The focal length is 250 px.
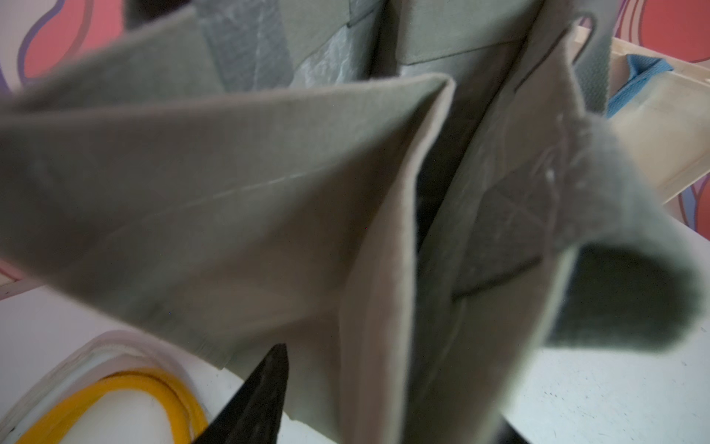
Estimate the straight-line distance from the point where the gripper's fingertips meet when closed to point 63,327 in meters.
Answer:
0.38

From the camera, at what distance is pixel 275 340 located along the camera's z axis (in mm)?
207

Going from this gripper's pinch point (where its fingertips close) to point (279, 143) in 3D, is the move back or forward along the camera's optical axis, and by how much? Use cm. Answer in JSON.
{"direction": "back", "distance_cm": 3.6}

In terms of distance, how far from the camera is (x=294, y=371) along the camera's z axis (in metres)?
0.23

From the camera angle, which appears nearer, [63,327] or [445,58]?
[445,58]

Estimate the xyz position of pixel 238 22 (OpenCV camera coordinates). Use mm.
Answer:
(-30, -46, 62)

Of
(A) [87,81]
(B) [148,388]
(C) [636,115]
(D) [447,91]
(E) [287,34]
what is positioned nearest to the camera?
(A) [87,81]

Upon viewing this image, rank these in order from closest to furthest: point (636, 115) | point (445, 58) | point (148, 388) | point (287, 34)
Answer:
point (287, 34) < point (445, 58) < point (148, 388) < point (636, 115)

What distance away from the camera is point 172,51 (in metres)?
0.05

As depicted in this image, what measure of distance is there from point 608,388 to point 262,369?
1.338ft

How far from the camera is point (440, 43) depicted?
0.11 metres

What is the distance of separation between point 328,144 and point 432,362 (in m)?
0.06

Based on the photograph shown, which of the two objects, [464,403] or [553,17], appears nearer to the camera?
[464,403]

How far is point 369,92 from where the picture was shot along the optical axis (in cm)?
5.8

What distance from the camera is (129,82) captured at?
0.05 meters

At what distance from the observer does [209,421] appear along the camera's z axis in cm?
23.5

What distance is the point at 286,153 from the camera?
0.06 meters

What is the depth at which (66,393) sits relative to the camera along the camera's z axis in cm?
23.8

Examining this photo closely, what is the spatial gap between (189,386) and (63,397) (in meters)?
0.11

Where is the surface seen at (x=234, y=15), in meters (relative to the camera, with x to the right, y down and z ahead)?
(-0.030, -0.046, 0.060)

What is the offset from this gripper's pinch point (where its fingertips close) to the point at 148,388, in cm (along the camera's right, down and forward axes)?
(-18.9, 9.4, 12.9)

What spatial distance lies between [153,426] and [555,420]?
0.40m

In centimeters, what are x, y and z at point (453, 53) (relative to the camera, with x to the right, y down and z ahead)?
(4.4, -7.0, 11.3)

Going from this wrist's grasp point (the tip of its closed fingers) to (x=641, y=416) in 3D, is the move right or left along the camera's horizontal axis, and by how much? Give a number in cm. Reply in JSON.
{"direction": "right", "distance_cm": 31.5}

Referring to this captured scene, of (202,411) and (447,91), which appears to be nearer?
(447,91)
